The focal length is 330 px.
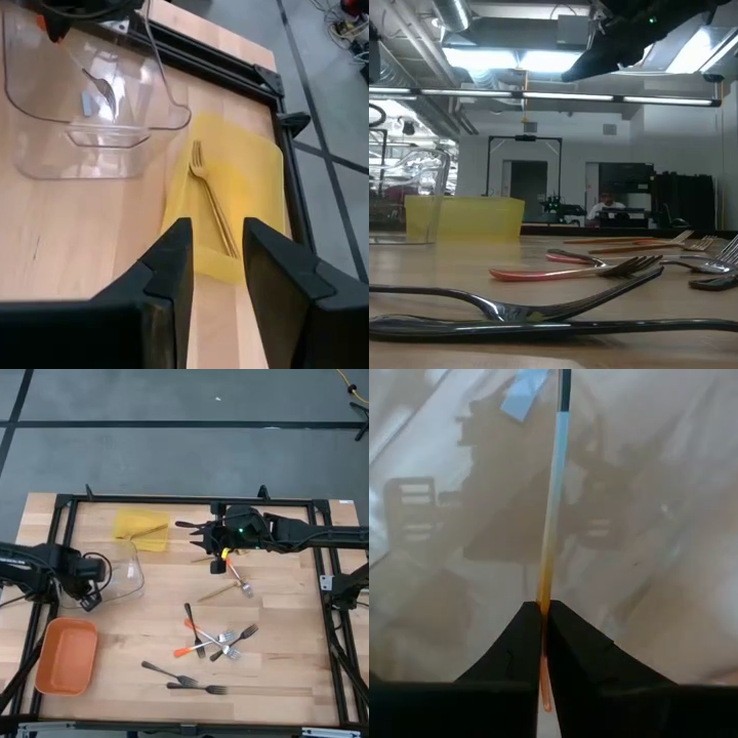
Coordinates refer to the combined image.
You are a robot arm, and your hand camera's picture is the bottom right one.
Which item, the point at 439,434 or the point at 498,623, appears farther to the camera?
the point at 498,623

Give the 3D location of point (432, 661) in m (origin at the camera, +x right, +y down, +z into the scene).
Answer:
(-0.057, 0.051, 0.149)

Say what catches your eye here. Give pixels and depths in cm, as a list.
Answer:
- orange handle [552, 482]: 13.1 cm

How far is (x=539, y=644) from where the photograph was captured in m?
0.074

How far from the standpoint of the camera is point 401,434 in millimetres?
116

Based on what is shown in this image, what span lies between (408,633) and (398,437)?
0.084 meters

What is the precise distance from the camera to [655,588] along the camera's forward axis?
6.10 inches

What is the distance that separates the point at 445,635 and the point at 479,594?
0.027 meters

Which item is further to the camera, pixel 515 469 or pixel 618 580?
pixel 618 580

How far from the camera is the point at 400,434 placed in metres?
0.116

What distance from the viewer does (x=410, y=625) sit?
0.142 m

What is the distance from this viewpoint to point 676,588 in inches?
6.17

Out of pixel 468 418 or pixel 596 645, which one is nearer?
pixel 596 645

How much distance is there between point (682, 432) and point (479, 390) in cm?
7.7

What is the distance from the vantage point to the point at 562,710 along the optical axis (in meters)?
0.081

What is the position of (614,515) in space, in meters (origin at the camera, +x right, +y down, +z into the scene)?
(0.024, -0.016, 0.140)

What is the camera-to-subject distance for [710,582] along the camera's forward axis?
15.9 centimetres
